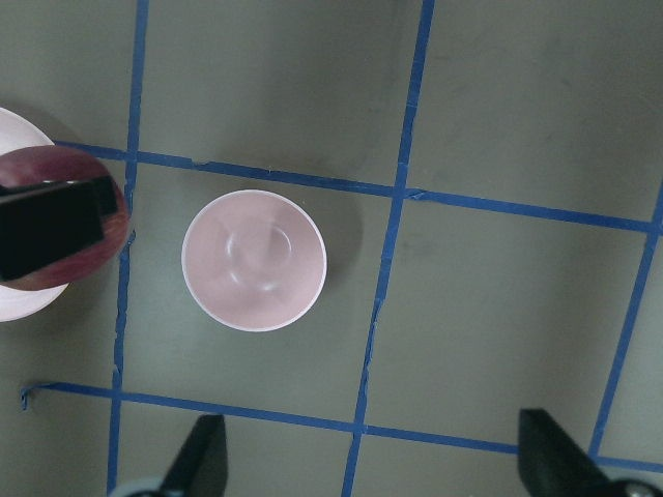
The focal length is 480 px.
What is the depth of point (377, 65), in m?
0.41
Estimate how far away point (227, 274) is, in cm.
44.3
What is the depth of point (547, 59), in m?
0.41
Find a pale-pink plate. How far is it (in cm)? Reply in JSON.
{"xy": [254, 254], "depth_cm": 44.8}
